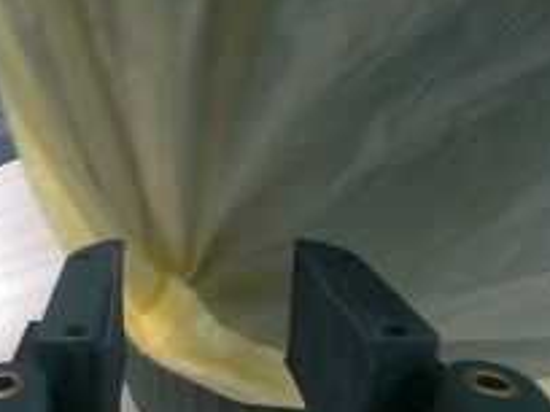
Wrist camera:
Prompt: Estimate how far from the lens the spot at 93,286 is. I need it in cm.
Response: approximately 8.8 cm

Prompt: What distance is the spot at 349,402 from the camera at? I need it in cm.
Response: approximately 7.7 cm

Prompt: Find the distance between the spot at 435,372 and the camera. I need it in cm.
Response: approximately 7.3 cm

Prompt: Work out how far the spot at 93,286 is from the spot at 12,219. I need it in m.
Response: approximately 0.287 m

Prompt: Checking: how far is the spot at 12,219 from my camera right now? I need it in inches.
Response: approximately 13.5 in

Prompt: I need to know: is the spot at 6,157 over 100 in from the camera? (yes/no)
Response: no

